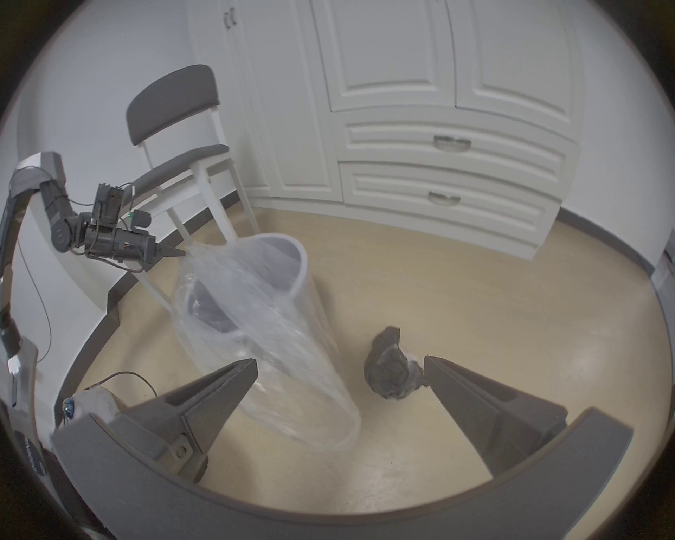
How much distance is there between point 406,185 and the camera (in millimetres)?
580

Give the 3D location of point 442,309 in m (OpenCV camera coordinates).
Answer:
(0.279, 0.103, 0.436)

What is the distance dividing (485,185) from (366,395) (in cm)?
66.0

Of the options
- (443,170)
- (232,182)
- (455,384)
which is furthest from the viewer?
(232,182)

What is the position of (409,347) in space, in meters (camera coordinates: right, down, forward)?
(0.167, 0.176, 0.383)

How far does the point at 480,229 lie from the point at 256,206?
123.8 centimetres

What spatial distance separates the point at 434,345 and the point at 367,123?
2.190ft

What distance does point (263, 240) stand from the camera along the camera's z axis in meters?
0.345

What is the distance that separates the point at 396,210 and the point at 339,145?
328 millimetres

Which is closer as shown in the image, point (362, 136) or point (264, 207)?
point (362, 136)

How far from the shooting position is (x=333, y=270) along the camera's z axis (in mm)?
602

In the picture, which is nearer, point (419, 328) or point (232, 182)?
point (419, 328)

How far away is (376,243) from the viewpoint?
0.671 m

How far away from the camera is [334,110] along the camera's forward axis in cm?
49.6

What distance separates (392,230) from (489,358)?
56.0 cm

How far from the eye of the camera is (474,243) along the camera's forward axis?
1.923 ft

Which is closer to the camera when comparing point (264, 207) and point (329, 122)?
point (329, 122)

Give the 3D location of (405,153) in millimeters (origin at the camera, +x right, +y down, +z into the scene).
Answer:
(218, -373, 498)

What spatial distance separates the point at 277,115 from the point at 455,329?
0.978m

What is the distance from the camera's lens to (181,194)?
1.034ft

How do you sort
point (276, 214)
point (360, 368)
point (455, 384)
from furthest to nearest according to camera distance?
point (276, 214) > point (360, 368) > point (455, 384)

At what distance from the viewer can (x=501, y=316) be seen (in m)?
0.382

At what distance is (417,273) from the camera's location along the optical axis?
539 millimetres
